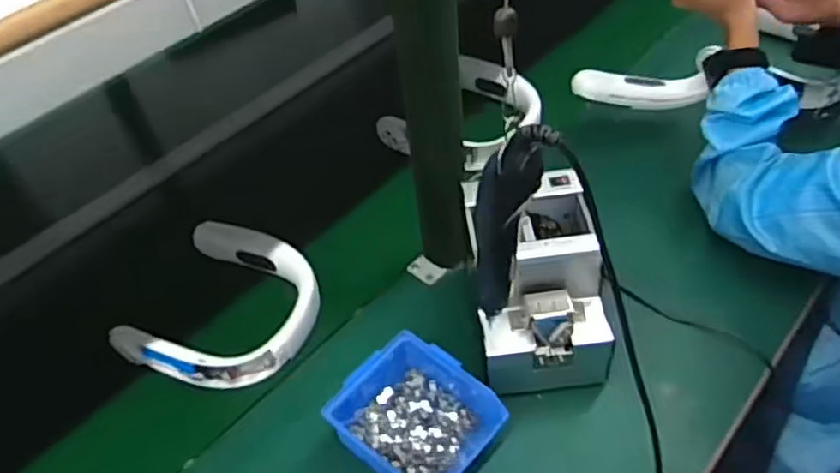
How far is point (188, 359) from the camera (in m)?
0.756
